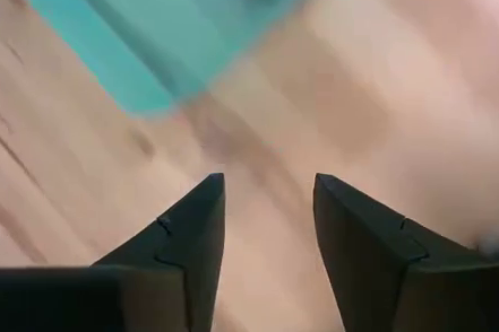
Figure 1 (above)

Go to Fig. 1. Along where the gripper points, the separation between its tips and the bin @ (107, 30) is 0.170 meters.
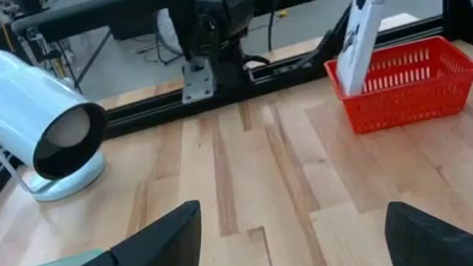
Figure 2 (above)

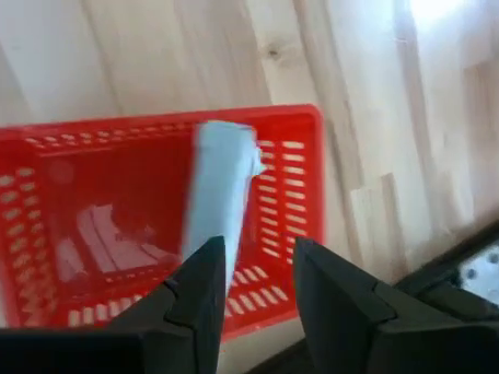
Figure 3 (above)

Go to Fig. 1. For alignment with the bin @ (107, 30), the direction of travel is left.
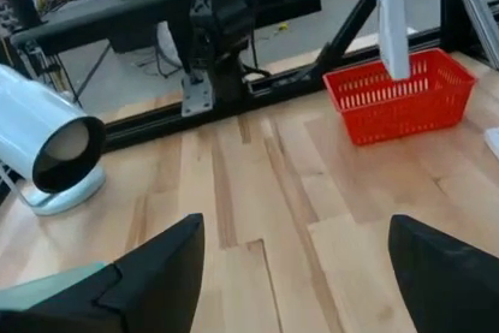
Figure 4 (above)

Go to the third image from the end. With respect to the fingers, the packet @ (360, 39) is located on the right.
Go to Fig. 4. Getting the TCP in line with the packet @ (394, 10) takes 0.102 meters right and 0.067 meters up.
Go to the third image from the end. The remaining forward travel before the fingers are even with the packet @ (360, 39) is 0.353 meters.
